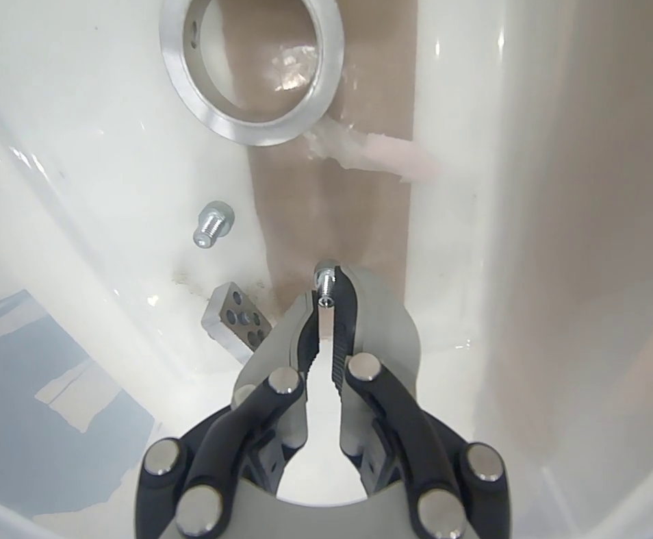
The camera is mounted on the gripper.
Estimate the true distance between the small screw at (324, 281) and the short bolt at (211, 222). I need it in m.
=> 0.050 m
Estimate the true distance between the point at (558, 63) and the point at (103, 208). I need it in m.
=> 0.170 m
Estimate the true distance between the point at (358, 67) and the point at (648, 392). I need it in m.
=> 0.125 m
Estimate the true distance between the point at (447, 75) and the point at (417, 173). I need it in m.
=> 0.032 m
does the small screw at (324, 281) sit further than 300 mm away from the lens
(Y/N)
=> N
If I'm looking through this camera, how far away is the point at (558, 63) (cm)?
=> 10.6 cm
